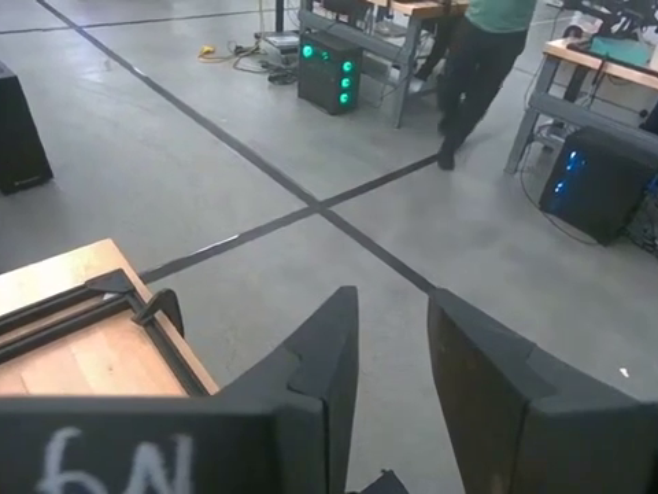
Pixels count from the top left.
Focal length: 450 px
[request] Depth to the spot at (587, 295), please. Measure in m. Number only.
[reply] 2.21
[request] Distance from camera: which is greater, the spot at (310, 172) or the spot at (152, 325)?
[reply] spot at (310, 172)
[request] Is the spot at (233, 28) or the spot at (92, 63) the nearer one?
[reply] spot at (92, 63)
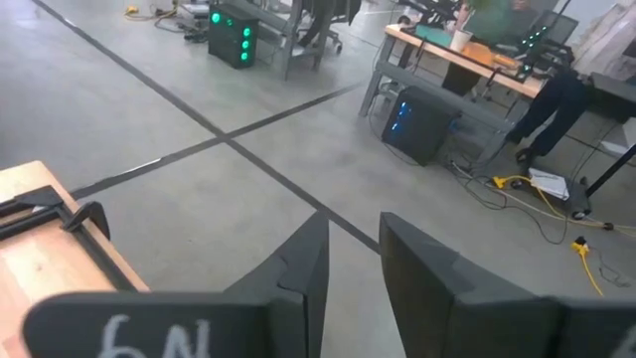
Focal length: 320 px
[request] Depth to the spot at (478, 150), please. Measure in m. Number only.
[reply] 2.96
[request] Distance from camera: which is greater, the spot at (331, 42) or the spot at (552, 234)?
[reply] spot at (331, 42)
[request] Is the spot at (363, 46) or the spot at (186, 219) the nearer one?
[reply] spot at (186, 219)
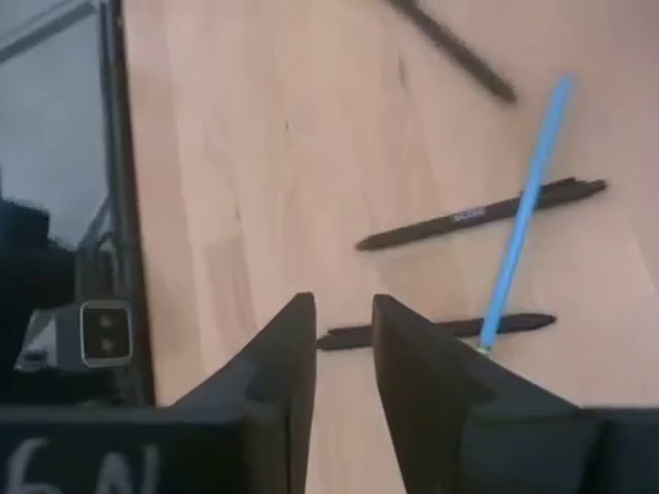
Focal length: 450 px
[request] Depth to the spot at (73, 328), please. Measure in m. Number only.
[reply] 0.30
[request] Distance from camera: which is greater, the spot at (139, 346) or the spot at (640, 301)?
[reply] spot at (139, 346)
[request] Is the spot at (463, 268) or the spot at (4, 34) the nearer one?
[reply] spot at (463, 268)
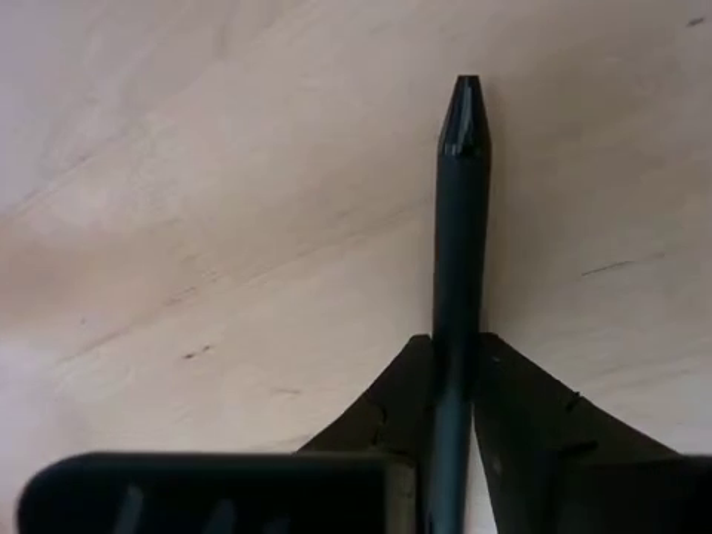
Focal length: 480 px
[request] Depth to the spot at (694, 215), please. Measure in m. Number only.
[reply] 0.08
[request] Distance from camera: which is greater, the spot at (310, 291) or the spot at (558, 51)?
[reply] spot at (310, 291)
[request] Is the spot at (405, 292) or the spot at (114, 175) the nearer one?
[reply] spot at (405, 292)
